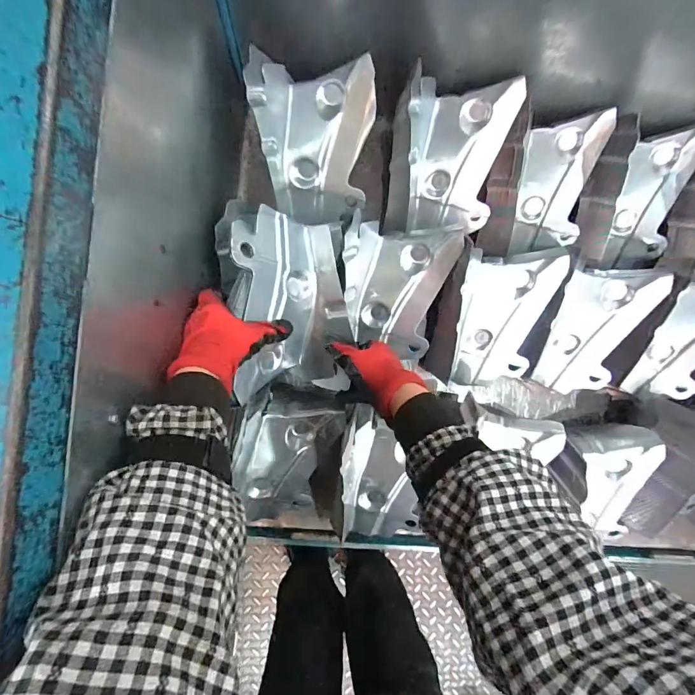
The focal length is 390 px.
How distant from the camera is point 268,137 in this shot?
462 millimetres

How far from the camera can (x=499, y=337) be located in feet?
1.70

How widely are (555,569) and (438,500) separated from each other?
80 millimetres

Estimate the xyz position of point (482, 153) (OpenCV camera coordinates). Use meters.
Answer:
(0.172, -0.247, 0.493)

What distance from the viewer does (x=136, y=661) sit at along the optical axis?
0.17 metres

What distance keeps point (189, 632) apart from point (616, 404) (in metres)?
0.71

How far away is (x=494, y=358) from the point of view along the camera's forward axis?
0.53 metres

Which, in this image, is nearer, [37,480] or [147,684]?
[147,684]

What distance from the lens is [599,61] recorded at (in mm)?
472

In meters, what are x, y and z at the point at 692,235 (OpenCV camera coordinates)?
(0.487, -0.158, 0.546)

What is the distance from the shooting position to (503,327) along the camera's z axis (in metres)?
0.51

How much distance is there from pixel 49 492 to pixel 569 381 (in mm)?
609

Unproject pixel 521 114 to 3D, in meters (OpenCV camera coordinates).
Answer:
(0.210, -0.282, 0.467)

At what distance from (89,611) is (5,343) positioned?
13.0 centimetres

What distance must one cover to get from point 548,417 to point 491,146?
0.41 m

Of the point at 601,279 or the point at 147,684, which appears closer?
the point at 147,684

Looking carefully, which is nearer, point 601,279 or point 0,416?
point 0,416

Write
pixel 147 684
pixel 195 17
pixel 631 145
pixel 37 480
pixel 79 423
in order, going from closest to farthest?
pixel 147 684, pixel 37 480, pixel 79 423, pixel 195 17, pixel 631 145

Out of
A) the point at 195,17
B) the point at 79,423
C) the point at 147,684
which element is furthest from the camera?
the point at 195,17

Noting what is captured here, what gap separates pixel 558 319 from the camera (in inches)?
21.11

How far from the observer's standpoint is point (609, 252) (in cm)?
56.8

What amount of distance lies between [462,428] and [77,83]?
1.074 ft

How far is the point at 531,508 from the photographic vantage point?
25.0 centimetres
